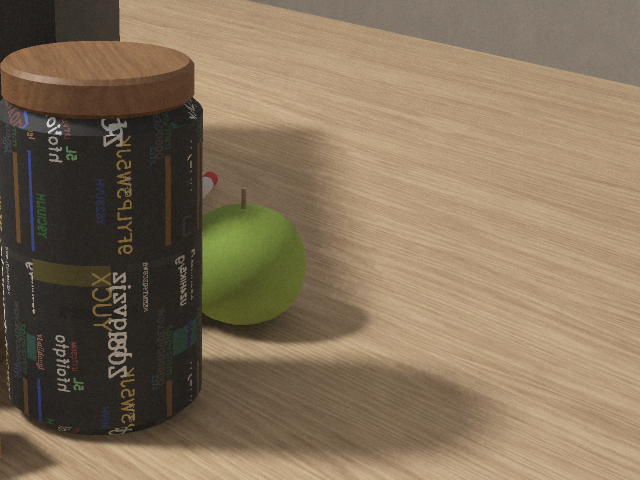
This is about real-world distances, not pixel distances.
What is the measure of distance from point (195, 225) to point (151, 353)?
5.4cm

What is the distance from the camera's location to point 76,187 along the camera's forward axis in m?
0.499

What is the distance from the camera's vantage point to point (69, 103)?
492 mm

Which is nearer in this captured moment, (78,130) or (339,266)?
(78,130)

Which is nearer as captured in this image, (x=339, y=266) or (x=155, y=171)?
(x=155, y=171)

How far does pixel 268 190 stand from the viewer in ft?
2.804

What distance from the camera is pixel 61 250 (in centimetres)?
50.9

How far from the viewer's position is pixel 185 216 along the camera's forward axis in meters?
0.526

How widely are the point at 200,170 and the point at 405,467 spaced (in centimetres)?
14.3

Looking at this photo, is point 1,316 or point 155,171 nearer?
point 155,171

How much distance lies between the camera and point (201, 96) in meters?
1.084

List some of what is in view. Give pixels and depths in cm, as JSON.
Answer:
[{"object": "jar", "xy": [101, 234], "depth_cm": 50.6}]

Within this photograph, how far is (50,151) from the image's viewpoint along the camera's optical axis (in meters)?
0.497

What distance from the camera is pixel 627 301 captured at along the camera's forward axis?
2.285 feet

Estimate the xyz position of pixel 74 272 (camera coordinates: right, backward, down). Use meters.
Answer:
(-0.094, -0.511, 0.012)

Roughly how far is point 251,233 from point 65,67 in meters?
0.146

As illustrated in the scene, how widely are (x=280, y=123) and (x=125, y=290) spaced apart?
50.9cm

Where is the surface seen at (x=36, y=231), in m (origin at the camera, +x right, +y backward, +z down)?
(-0.108, -0.510, -0.003)
